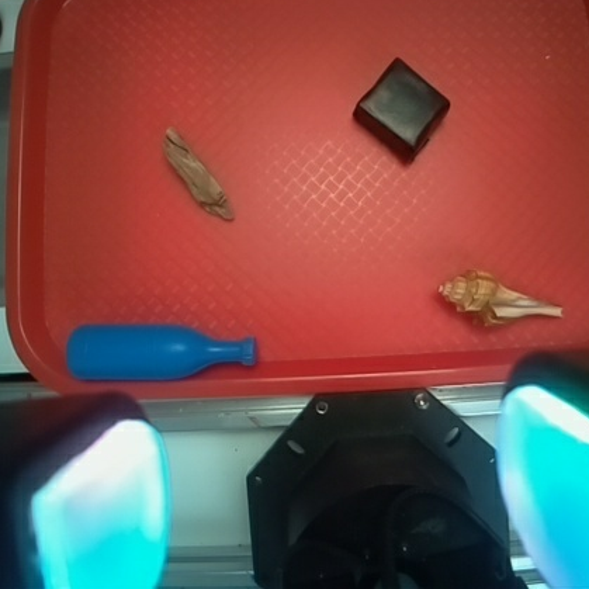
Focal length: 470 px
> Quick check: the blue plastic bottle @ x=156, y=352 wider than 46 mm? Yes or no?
No
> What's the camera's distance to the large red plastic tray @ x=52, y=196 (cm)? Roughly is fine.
Estimated at 31 cm.
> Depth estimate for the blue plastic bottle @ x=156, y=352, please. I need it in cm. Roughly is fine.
Its depth is about 28 cm.
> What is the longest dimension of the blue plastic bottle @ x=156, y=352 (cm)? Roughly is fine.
12 cm, roughly.
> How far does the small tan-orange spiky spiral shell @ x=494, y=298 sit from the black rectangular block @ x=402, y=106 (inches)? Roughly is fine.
About 5 in apart.
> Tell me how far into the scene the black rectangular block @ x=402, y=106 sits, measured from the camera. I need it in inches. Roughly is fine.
That's 12 in.
